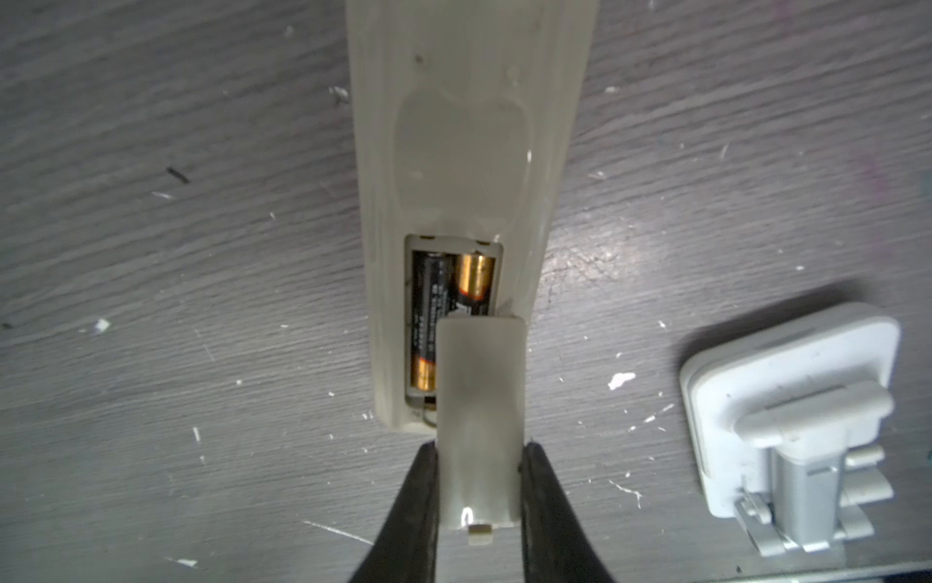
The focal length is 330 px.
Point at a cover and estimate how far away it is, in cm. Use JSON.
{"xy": [479, 384], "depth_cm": 8.5}
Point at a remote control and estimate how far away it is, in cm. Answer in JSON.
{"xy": [469, 127], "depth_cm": 6.9}
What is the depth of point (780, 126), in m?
0.087
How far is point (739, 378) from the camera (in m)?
0.113
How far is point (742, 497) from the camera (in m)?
0.154
